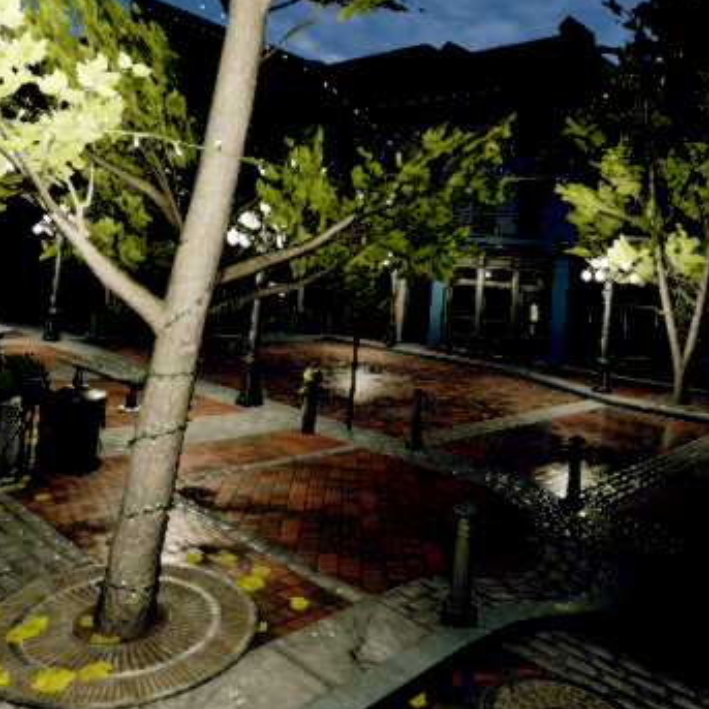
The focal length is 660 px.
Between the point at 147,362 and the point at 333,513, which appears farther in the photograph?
the point at 147,362

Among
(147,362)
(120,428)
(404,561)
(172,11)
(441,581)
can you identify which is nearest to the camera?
(441,581)

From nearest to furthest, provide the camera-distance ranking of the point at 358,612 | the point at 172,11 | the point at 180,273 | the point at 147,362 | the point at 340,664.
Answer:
the point at 180,273
the point at 340,664
the point at 358,612
the point at 147,362
the point at 172,11

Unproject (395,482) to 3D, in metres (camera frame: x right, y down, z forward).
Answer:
(0.54, 1.53, 8.54)

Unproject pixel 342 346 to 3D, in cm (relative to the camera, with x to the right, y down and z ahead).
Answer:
(-40, -43, 2400)

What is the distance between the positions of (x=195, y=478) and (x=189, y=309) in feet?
13.8

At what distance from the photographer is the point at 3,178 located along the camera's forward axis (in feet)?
10.6

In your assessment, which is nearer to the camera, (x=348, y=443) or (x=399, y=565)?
(x=399, y=565)

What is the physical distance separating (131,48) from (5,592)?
4046 mm

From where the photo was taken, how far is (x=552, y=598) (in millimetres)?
5904

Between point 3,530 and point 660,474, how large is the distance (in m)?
8.70

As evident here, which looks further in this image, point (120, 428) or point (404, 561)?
point (120, 428)

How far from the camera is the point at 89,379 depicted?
1361 centimetres

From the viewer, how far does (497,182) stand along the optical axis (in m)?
5.12

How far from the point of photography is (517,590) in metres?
5.99

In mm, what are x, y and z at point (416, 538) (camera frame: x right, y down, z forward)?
(632, 1763, 6864)

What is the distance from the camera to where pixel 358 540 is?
21.9ft

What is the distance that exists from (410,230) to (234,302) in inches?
56.5

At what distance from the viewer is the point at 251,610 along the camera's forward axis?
17.1ft

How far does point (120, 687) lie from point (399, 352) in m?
19.1

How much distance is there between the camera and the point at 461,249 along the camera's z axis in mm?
5569

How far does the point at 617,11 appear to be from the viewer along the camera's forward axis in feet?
51.2

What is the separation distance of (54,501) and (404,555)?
358 centimetres
